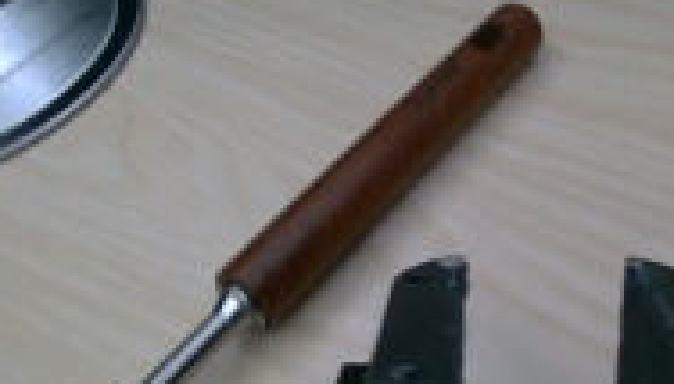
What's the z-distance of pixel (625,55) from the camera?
0.236 m
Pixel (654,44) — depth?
0.238 m
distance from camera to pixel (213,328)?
0.176 m
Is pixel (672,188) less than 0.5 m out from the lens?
yes
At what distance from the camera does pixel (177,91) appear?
0.253 m
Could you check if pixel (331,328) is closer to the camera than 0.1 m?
no
